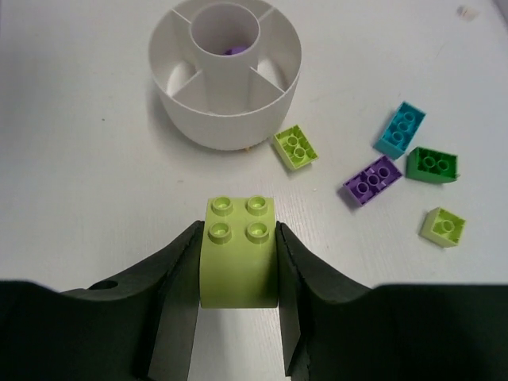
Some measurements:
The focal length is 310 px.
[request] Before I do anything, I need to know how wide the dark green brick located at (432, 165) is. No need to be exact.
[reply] about 4 centimetres
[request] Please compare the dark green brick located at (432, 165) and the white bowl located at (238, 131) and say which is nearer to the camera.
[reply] the white bowl
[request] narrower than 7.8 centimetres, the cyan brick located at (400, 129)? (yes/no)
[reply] yes
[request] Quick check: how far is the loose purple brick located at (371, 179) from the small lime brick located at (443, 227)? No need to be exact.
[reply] about 9 centimetres
